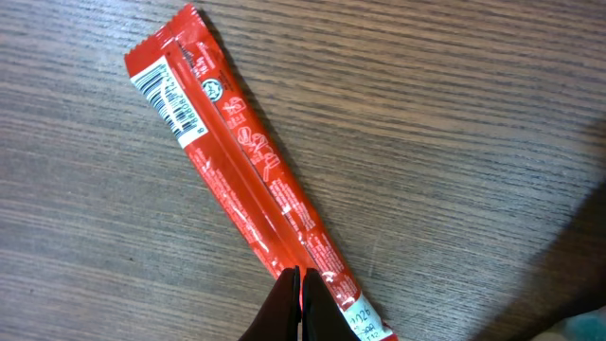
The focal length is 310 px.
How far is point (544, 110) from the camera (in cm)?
11.0
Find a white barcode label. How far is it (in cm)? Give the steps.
Pixel: (154, 80)
Endpoints: (146, 67), (195, 138)
Apparent size = √((195 - 146)² + (138 - 67)²) = 86 px
Real size ≈ 3.2 cm
Depth = focal length · real size / apparent size = 310 · 3.2 / 86 = 11.5 cm
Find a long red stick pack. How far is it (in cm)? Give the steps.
Pixel: (182, 77)
Endpoints: (226, 213), (291, 172)
Apparent size = √((291 - 226)² + (213 - 172)²) = 77 px
Real size ≈ 3.0 cm
Depth = focal length · real size / apparent size = 310 · 3.0 / 77 = 12.1 cm
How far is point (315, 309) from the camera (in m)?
0.067
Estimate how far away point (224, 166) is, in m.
0.118
